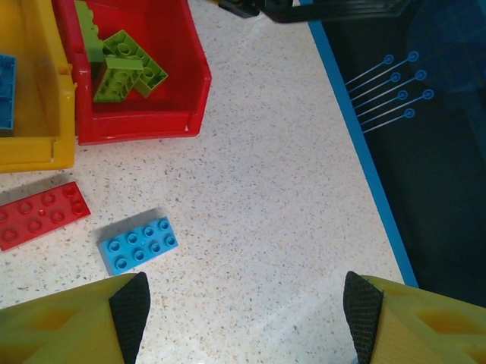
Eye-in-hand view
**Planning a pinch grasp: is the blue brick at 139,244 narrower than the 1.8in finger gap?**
yep

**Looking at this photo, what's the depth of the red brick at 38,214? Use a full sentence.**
The depth at the red brick at 38,214 is 8.9in.

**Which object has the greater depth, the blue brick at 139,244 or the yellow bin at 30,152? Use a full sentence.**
Between the yellow bin at 30,152 and the blue brick at 139,244, the one that lies farther from the camera is the blue brick.

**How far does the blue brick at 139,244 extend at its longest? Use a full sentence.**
At full length, the blue brick at 139,244 measures close to 2.6in.

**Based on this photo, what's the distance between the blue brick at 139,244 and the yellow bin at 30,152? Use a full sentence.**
The Euclidean distance from the blue brick at 139,244 to the yellow bin at 30,152 measures 4.4in.

